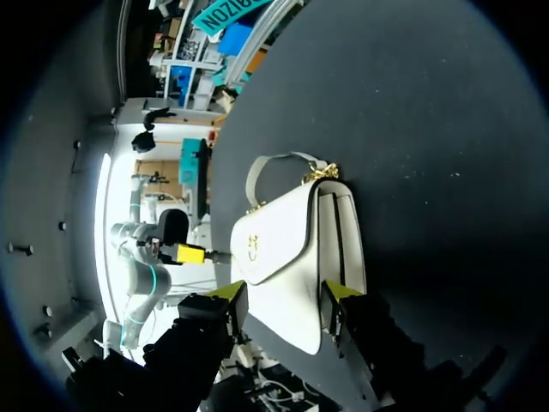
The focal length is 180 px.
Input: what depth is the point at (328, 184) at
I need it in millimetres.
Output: 142 millimetres
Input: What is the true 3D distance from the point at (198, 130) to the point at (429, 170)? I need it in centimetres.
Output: 379.4 centimetres
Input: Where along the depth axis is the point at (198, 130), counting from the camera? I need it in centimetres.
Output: 303.0 centimetres
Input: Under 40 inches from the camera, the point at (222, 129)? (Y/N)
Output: Y
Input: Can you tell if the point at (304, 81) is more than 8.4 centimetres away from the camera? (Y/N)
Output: Y
